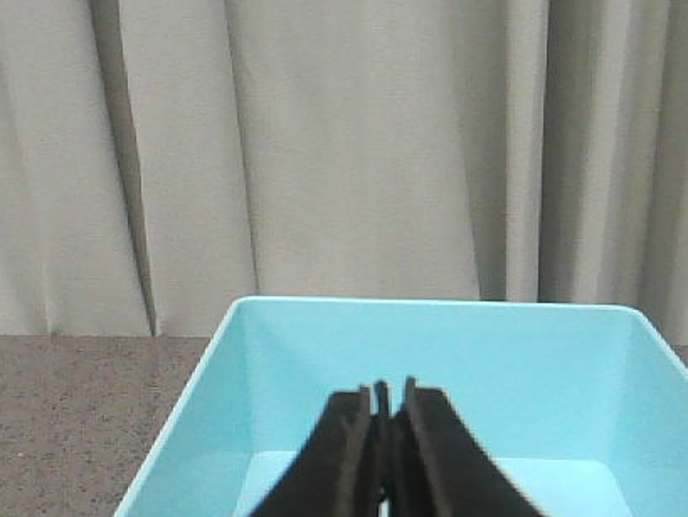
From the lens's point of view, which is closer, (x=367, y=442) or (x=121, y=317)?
(x=367, y=442)

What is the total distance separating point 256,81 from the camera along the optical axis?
2.129 ft

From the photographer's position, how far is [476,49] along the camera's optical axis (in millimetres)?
635

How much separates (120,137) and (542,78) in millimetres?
332

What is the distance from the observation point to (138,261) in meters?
0.689

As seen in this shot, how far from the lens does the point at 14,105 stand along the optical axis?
0.638 metres

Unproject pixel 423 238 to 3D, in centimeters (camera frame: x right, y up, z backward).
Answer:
(6.3, 1.6, -65.7)

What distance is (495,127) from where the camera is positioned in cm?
65.2

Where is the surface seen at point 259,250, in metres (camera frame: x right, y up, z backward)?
(-0.069, 0.007, -0.681)

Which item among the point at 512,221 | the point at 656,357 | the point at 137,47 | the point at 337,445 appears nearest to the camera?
the point at 337,445

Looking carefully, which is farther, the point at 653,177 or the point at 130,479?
the point at 653,177

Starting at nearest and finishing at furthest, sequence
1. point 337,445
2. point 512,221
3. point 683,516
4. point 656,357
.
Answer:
point 337,445 < point 683,516 < point 656,357 < point 512,221

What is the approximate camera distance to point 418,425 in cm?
10.7

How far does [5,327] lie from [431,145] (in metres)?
0.384

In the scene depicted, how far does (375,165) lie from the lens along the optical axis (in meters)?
0.642

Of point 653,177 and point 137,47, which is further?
point 653,177

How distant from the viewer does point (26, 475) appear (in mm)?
498

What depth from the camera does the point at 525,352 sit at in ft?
1.586

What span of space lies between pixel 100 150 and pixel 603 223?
0.403m

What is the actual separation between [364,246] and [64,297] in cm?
24.8

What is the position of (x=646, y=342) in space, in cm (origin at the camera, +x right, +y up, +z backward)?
(16.4, -4.6, -44.2)

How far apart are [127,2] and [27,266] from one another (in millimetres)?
233

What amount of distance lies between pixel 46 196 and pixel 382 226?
0.863ft
